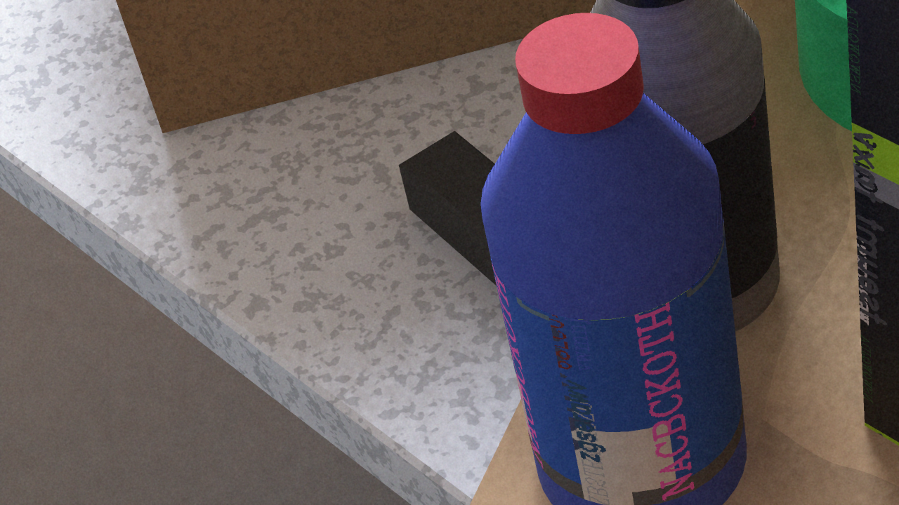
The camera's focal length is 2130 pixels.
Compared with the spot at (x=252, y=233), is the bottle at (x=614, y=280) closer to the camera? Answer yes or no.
Yes
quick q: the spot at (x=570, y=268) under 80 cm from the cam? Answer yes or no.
Yes
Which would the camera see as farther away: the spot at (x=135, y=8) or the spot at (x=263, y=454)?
The spot at (x=263, y=454) is further away.
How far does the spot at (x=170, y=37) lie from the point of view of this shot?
The camera is 73.5 cm from the spot at (x=170, y=37).
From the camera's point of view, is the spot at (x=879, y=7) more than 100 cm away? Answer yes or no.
No
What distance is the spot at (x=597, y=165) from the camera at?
About 52.0 cm.
